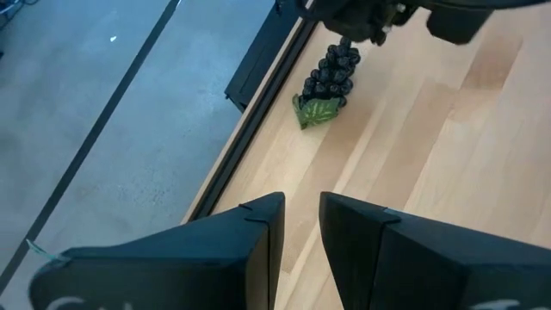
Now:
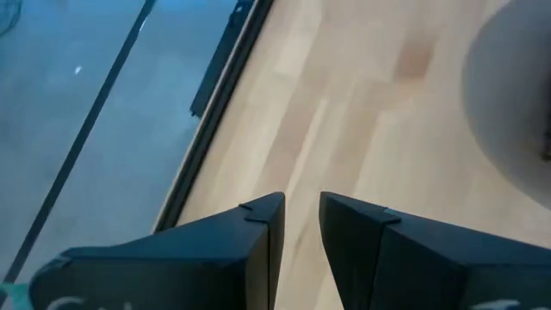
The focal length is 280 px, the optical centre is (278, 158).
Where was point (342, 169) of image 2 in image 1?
[396, 180]
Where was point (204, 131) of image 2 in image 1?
[249, 122]
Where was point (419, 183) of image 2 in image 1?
[482, 207]
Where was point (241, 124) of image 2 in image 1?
[289, 118]
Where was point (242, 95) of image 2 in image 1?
[293, 87]
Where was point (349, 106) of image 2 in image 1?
[410, 112]
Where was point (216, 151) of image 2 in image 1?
[260, 143]
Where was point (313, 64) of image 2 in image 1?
[374, 62]
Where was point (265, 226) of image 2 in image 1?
on the gripper
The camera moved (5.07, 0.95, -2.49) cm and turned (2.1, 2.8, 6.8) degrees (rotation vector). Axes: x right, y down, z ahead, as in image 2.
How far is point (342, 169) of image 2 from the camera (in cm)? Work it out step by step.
In image 1: (396, 180)
Lens distortion: small
Corrected for the turn = (396, 180) rotated by (-2.1, -2.8, -6.8) degrees = (383, 177)
Parallax in x = 383 - 342 = 41 px
Pixels from centre = 383 - 278 = 105 px
Depth = (focal length * move right - pixels from centre * move ahead) / parallax = (280 * 5.07 - 105 * (-2.49)) / 41 = (1419.6 - (-261.45)) / 41 = 1681.05 / 41 = 41.0 cm
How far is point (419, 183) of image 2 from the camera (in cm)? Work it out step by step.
In image 1: (482, 207)
Lens distortion: small
Corrected for the turn = (482, 207) rotated by (-2.1, -2.8, -6.8) degrees = (468, 193)
Parallax in x = 468 - 419 = 49 px
Pixels from centre = 468 - 278 = 190 px
Depth = (focal length * move right - pixels from centre * move ahead) / parallax = (280 * 5.07 - 190 * (-2.49)) / 49 = (1419.6 - (-473.1)) / 49 = 1892.7 / 49 = 38.6 cm
